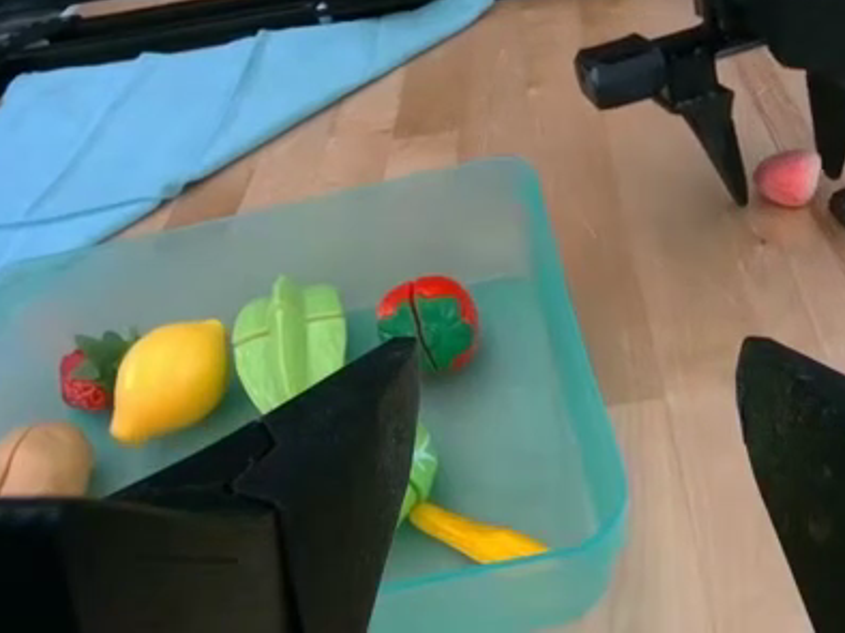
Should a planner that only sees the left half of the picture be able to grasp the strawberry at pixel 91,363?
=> yes
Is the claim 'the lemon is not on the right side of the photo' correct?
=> yes
